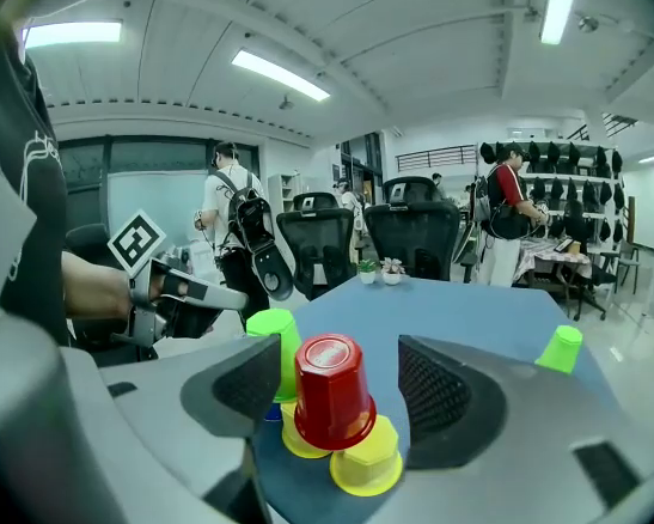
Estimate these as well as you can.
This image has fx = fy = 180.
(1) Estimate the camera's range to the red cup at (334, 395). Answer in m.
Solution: 0.086 meters
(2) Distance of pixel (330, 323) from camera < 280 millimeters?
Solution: No
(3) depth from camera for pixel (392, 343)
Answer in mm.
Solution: 335 millimeters
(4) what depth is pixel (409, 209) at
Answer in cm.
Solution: 76.4 centimeters
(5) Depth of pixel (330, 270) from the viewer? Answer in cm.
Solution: 129.2 centimeters
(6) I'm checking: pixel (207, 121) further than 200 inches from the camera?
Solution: No
